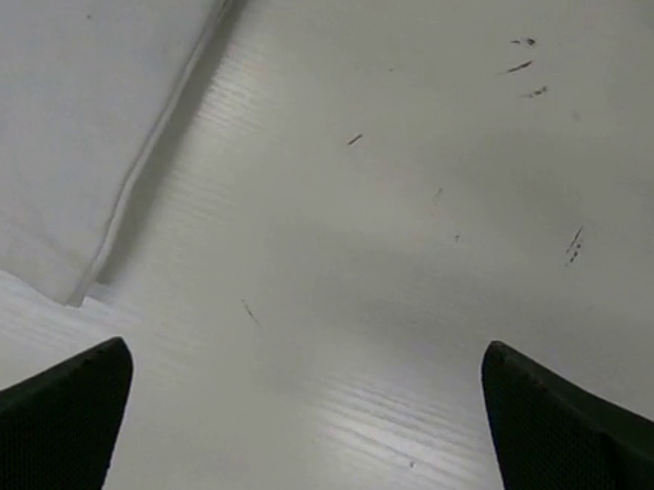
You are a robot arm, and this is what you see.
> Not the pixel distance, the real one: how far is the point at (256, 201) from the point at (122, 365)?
Approx. 6.0 in
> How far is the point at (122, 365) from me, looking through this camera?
Approx. 5.6 in
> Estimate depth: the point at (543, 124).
Approx. 10.9 in
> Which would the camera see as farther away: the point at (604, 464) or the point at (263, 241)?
The point at (263, 241)
